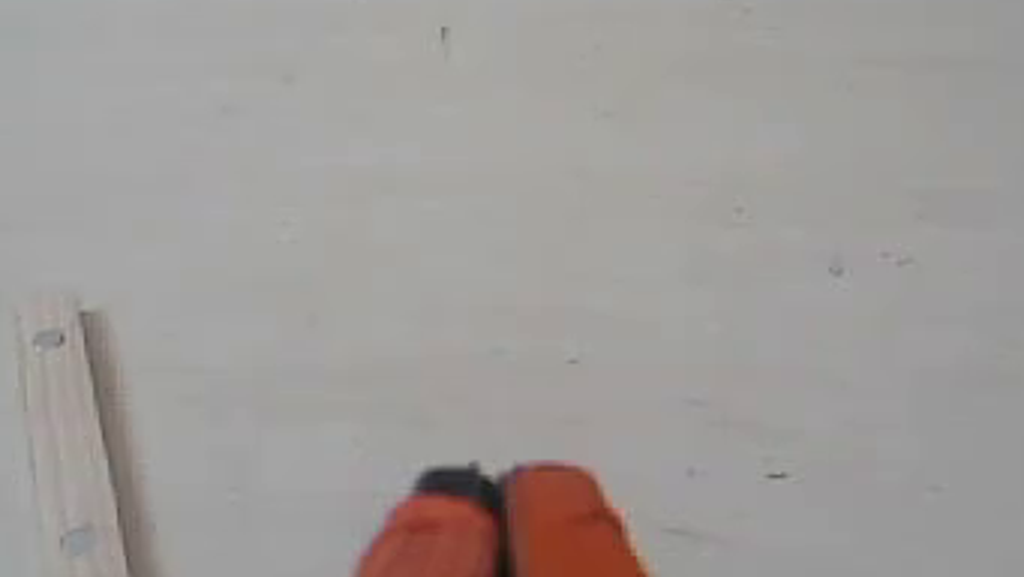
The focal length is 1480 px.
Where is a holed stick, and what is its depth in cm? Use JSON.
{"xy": [70, 458], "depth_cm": 38.2}
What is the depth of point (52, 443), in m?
0.386
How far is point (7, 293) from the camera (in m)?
0.439
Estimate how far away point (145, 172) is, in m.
0.484
